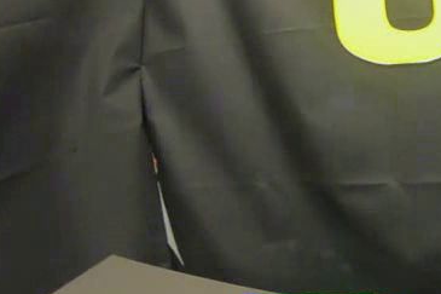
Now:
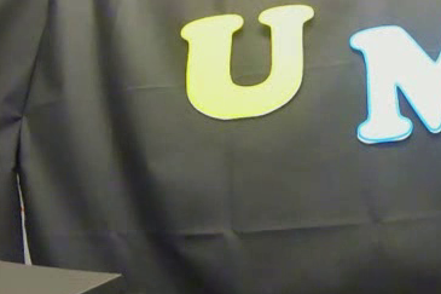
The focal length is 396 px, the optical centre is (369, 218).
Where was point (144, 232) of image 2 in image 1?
[298, 182]
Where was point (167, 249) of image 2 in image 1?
[324, 199]
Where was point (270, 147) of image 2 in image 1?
[436, 96]
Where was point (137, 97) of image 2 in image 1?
[278, 41]
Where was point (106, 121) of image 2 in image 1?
[244, 67]
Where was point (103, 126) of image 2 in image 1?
[240, 73]
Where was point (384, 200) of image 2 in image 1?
out of view
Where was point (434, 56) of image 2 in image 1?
out of view
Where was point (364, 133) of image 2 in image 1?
out of view
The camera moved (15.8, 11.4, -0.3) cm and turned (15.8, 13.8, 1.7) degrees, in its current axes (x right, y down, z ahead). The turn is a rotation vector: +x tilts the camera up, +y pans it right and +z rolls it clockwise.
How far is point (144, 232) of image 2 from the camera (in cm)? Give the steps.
Same point in image 1: (298, 182)
Lens distortion: too large to triangulate
Estimated depth ≈ 82.5 cm
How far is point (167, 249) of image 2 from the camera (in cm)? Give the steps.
Same point in image 1: (324, 199)
Lens distortion: too large to triangulate
Estimated depth ≈ 83.1 cm
